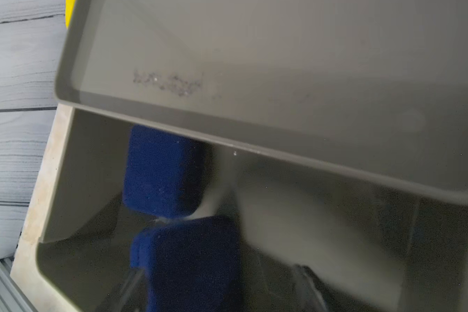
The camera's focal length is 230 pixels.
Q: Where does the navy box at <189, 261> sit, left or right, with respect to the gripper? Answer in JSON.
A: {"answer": "left"}
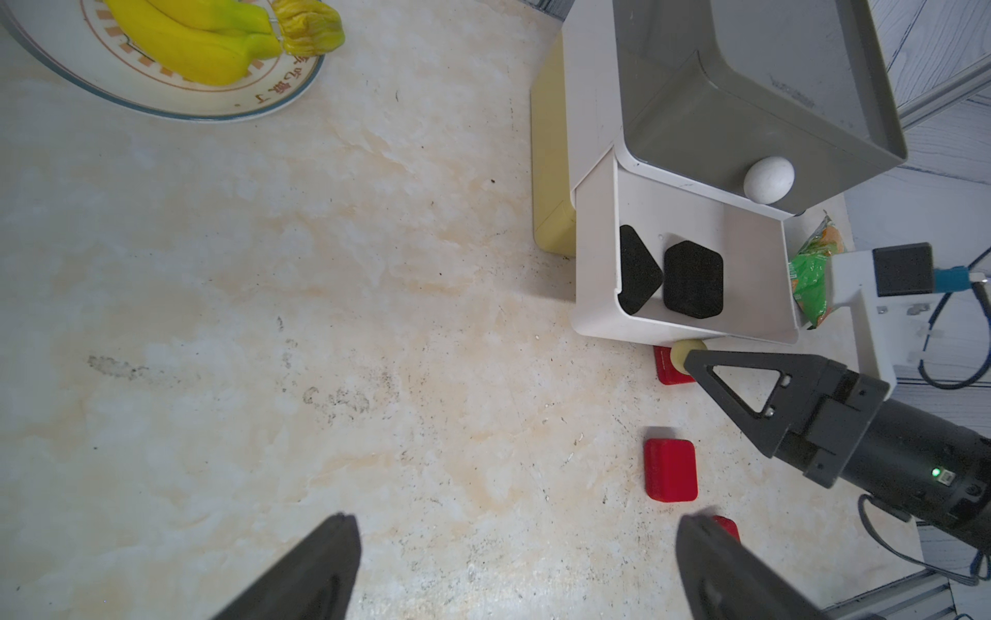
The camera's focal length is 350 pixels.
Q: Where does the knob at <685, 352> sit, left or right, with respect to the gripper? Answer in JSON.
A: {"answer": "right"}
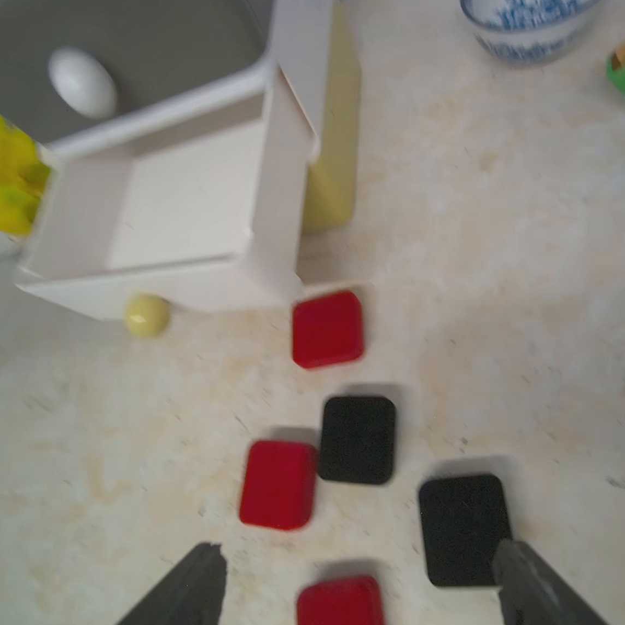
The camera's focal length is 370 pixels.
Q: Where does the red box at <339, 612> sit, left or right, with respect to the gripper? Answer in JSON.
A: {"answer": "left"}
